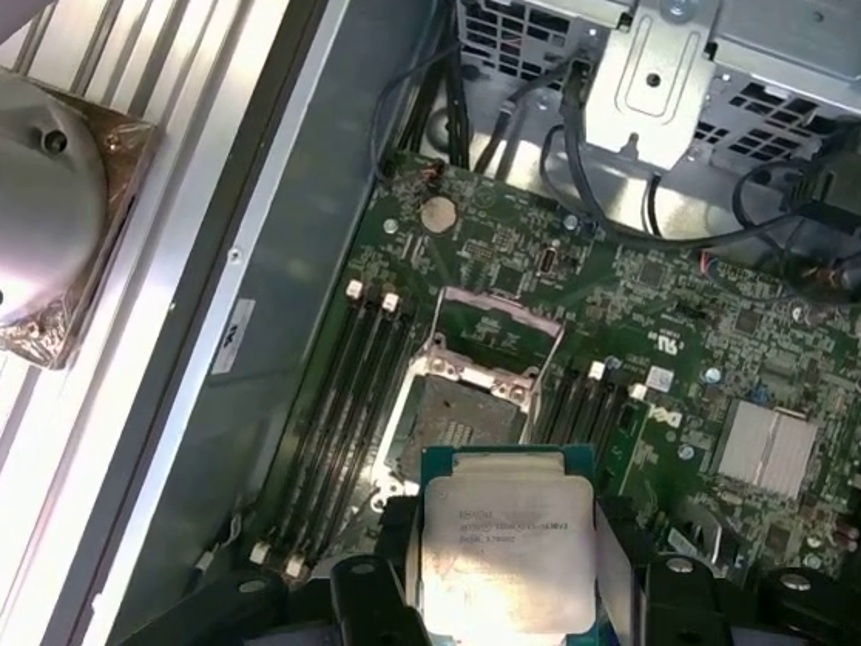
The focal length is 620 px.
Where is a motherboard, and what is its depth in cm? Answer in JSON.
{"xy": [489, 321], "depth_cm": 33.9}
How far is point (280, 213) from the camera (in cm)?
21.9
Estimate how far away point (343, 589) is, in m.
0.101
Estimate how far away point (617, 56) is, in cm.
26.5
